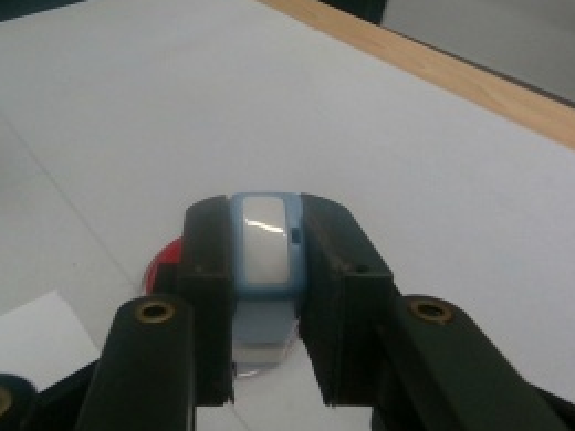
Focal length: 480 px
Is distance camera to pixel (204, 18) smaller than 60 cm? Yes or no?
Yes.

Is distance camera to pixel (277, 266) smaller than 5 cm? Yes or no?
No.

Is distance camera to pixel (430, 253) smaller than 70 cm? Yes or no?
Yes.

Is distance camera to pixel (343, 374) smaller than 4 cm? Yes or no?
No.

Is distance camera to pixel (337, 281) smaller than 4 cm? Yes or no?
No.

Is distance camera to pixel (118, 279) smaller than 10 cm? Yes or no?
No.

